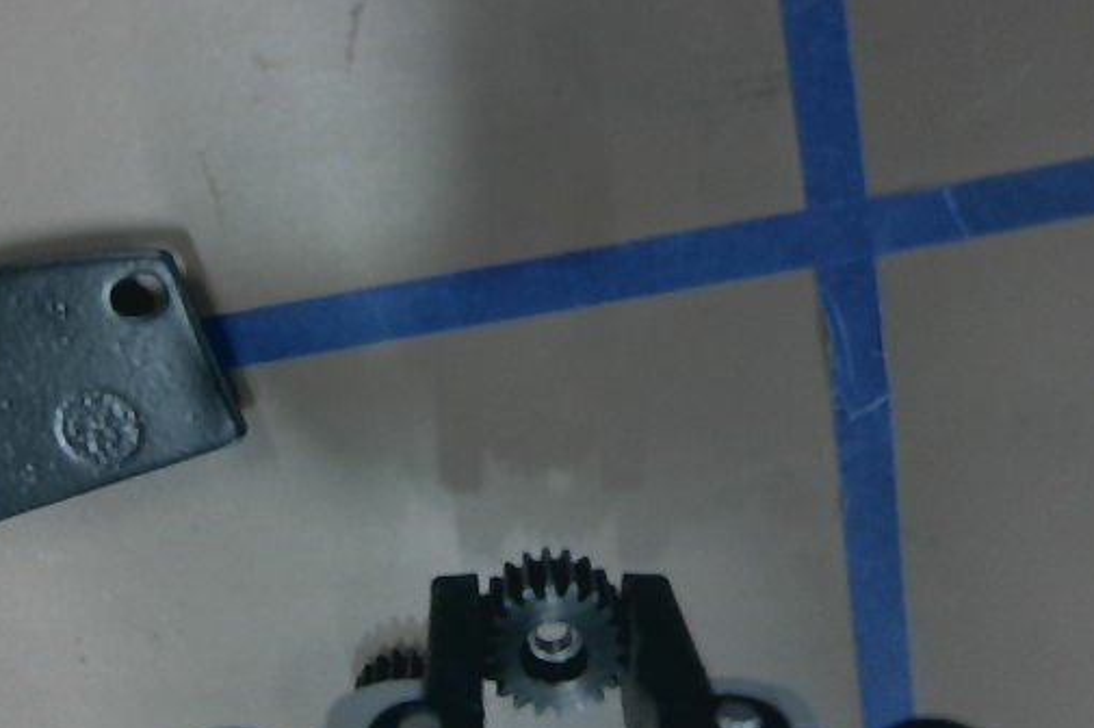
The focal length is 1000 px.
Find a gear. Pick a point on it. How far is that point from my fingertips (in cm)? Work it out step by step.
Where the fingertips would meet: pixel (549, 636), depth ≈ 16.0 cm
Gear: pixel (555, 618), depth ≈ 14.9 cm
Forward = object depth − fingertip depth = 14.9 − 16.0 = -1.1 cm
Right of the fingertips ≈ 0.0 cm
Down from the fingertips ≈ -0.7 cm
Straight-line distance = √(forward² + right² + down²) = √((-1.1)² + 0.0² + (-0.7)²) = 1.3 cm
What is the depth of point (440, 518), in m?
0.178
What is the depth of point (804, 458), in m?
0.176
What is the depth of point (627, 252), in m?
0.165
